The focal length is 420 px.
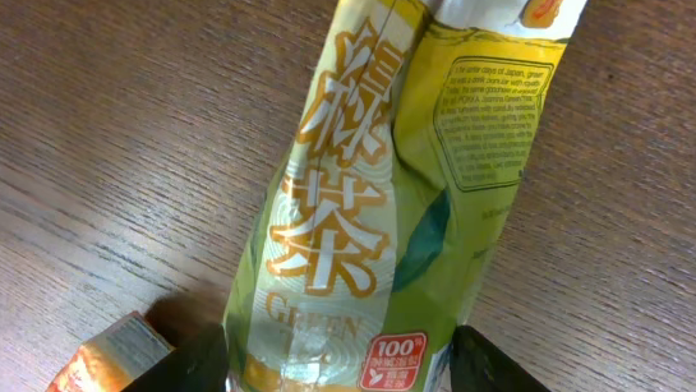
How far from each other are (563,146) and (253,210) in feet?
0.30

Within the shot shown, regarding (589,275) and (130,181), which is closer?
(589,275)

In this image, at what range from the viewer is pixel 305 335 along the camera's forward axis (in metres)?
0.08

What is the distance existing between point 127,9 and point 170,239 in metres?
0.08

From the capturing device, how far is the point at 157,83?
0.13 metres

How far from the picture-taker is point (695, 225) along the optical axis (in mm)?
104

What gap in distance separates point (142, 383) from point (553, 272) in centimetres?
10.3

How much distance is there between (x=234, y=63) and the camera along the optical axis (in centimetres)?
12.4

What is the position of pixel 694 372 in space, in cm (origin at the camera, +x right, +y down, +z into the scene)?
(9.3, 4.7, 11.3)

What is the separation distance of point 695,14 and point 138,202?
0.17m

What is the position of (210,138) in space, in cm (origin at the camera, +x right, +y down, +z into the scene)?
(-4.4, -1.8, 13.2)

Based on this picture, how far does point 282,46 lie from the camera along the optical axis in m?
0.12

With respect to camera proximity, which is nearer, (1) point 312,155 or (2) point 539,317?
(1) point 312,155

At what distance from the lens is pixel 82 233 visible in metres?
0.15

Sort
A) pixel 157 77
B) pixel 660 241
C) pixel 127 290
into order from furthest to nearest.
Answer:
pixel 127 290 > pixel 157 77 > pixel 660 241

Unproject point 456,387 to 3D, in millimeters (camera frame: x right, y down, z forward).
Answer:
(24, 42, 92)

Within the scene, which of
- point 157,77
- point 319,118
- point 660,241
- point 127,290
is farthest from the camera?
point 127,290

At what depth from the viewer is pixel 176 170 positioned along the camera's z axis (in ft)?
0.45

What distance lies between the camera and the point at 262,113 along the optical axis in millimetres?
125

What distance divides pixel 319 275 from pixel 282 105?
60mm

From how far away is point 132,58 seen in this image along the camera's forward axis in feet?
0.43

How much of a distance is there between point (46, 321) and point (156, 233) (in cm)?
7.7
